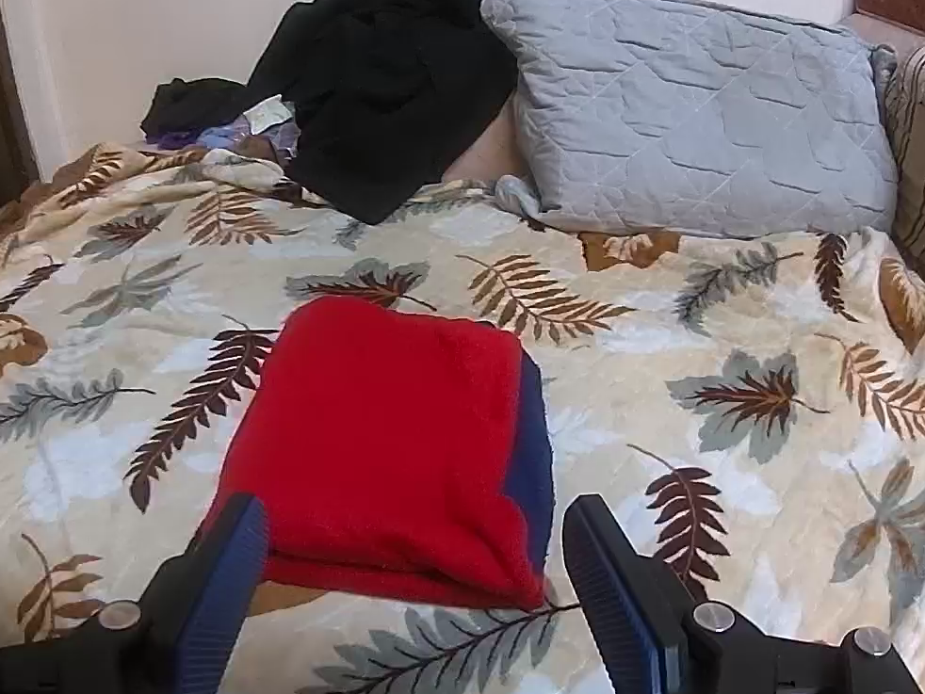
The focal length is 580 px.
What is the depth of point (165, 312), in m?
0.535
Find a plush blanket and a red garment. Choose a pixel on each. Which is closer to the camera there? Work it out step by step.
Plush blanket: pixel (728, 362), depth ≈ 47.8 cm
Red garment: pixel (389, 446), depth ≈ 34.4 cm
Comparison: 34.4 < 47.8
Answer: red garment
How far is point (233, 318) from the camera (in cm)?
54.7
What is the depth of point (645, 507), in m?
0.358
